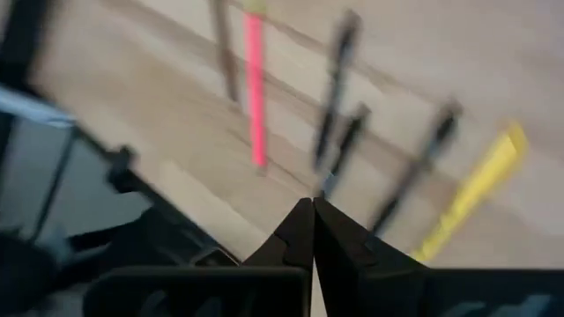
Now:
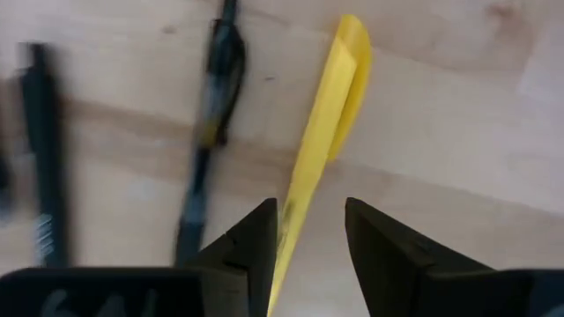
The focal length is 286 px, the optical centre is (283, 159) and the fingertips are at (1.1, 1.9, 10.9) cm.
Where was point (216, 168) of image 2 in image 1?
[417, 179]
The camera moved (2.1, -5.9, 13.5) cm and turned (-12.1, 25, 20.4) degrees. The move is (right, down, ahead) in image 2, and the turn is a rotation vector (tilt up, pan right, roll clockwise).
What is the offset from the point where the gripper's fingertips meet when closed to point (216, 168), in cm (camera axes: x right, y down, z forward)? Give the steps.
Match in image 1: (417, 179)
Lens distortion: small
Corrected for the turn = (417, 179) rotated by (12.1, -25, -20.4) degrees = (275, 96)
Shift in y = 96 - 168 = -72 px
Pixels from centre = 96 - 159 = -63 px
Depth = (focal length · move down - pixels from centre · move ahead) / shift = (286 · (-5.9) - (-63) · 13.5) / (-72) = (-1687.4 - (-850.5)) / (-72) = -836.9 / (-72) = 11.6 cm
Right of the camera = (x - centre x) · depth / focal length = (216 - 283) · 11.6 / 286 = -2.7 cm
Down from the camera = (y - centre y) · depth / focal length = (168 - 159) · 11.6 / 286 = 0.4 cm
From the fingertips = (right, down, depth) - fingertips = (-2.7, 0.4, 11.6) - (1.1, 1.9, 10.9) = (-3.8, -1.5, 0.7) cm
Between the fingers? maybe
